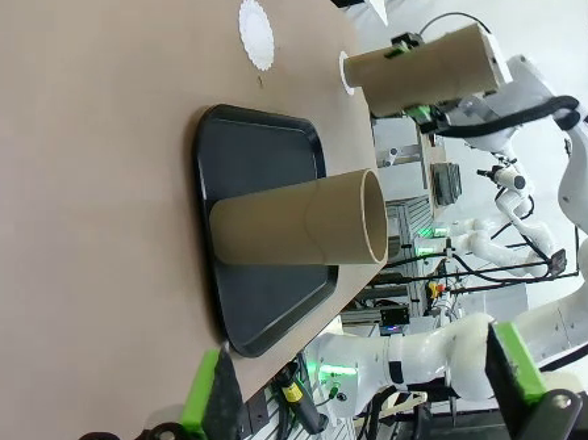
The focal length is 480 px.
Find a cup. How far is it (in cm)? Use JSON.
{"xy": [326, 220], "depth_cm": 38.4}
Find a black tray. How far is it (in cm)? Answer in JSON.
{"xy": [247, 151], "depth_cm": 53.5}
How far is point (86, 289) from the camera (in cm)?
27.6
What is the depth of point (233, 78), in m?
0.530
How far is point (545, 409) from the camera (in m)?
0.088
